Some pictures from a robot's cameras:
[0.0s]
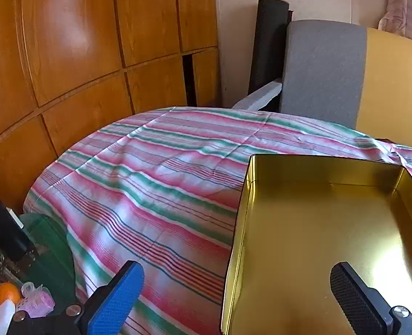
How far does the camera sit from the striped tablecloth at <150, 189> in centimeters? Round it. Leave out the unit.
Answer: 39
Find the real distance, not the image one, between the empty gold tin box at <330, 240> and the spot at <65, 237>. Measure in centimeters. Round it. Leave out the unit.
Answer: 41
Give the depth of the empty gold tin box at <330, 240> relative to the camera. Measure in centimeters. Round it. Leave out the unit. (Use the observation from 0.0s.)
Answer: 25
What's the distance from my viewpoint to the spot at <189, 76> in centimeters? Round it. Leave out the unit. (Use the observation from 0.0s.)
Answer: 117
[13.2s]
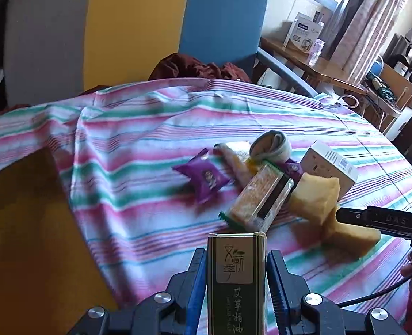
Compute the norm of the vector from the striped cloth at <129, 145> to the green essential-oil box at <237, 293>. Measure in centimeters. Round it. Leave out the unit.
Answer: 27
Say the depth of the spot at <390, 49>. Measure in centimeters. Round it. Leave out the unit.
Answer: 148
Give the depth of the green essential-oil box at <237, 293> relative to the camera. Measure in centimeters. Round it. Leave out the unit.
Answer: 10
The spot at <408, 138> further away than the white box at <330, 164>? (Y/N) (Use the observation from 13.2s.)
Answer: Y
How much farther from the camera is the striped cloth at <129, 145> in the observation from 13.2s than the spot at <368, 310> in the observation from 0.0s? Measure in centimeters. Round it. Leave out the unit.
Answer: 26
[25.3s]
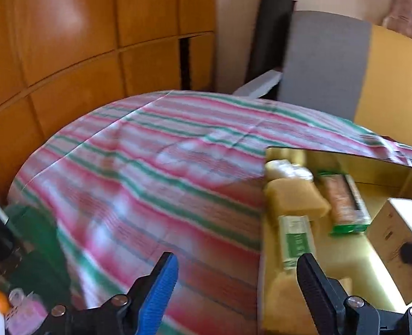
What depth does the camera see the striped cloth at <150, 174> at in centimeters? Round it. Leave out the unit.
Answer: 36
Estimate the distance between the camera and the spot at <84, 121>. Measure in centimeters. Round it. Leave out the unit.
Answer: 60
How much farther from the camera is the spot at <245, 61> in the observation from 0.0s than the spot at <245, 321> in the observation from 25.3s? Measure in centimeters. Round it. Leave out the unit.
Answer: 114
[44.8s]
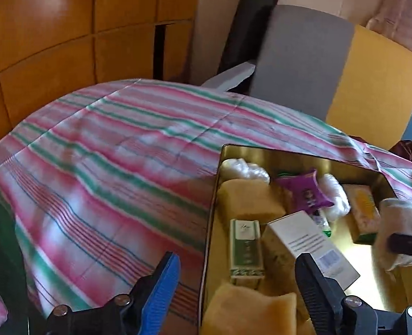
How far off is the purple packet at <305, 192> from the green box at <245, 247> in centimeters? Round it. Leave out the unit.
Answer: 11
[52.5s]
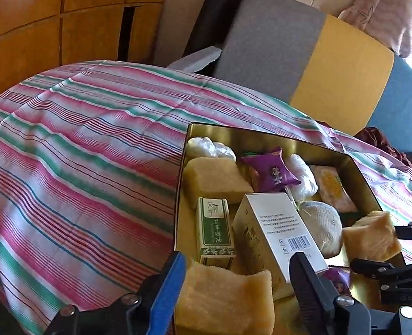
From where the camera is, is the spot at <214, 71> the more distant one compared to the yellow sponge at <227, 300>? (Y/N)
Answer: Y
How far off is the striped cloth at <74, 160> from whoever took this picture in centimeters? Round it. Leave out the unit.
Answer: 29
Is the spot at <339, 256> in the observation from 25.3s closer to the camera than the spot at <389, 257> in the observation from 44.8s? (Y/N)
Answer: N
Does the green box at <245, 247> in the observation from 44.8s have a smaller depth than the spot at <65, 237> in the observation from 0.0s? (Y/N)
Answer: Y
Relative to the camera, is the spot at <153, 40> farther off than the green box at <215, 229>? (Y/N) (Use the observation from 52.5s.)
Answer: Y
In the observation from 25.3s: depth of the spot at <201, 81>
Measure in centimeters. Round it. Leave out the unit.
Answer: 126
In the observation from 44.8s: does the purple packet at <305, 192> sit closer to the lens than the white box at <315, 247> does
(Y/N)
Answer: N
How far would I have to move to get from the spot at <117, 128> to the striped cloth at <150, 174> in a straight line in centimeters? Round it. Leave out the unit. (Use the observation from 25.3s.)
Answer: 23
